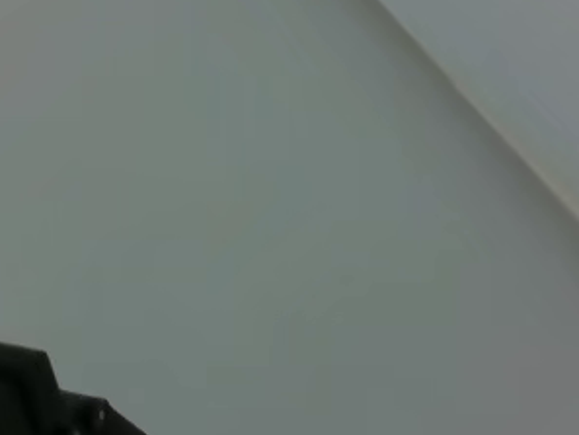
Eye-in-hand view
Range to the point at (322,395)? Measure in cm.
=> About 73.2 cm
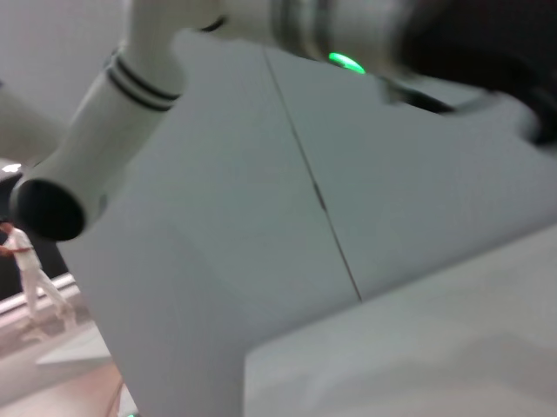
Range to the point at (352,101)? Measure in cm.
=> About 75.7 cm
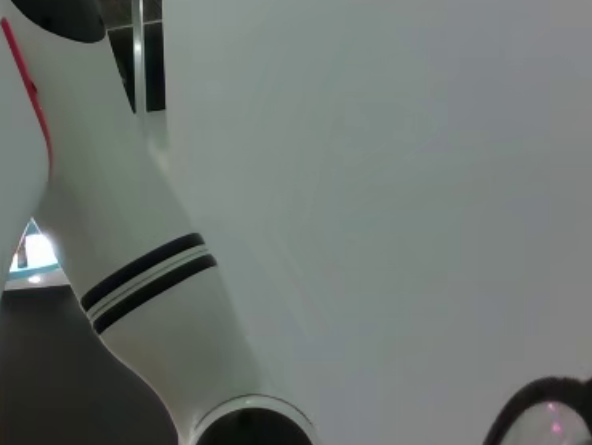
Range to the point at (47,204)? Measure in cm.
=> About 43.2 cm
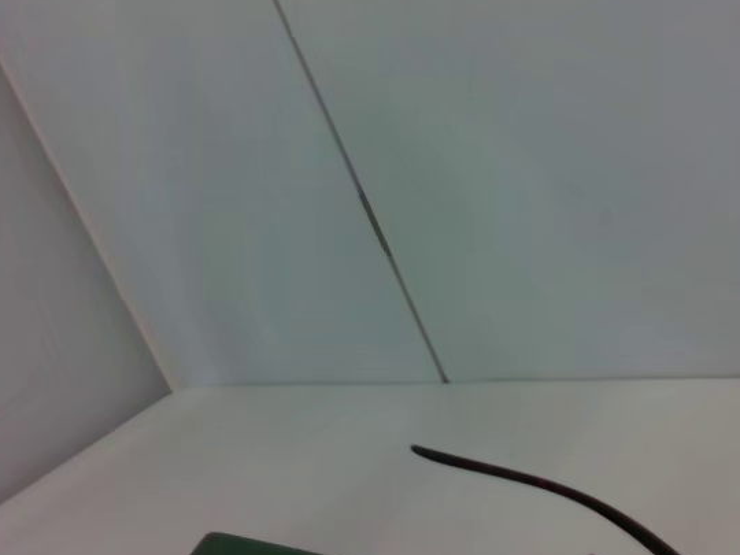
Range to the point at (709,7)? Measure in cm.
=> About 38.4 cm
